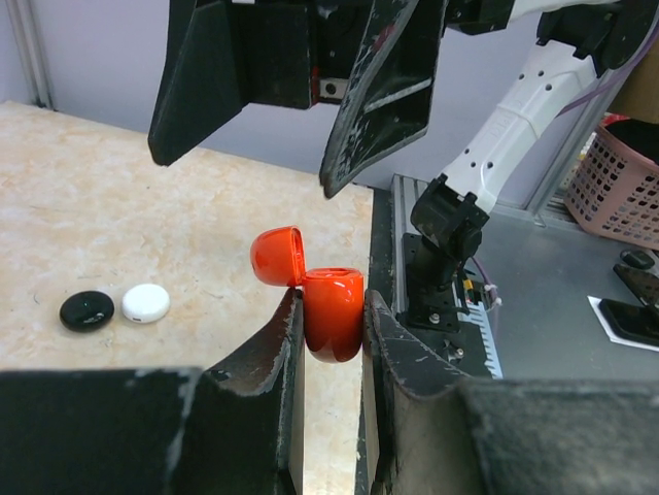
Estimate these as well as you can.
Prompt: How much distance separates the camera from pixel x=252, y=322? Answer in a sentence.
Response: That's 46.5 centimeters.

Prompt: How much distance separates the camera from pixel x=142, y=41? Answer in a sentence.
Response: That's 72.2 centimeters.

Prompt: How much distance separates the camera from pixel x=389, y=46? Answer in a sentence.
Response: That's 14.4 centimeters.

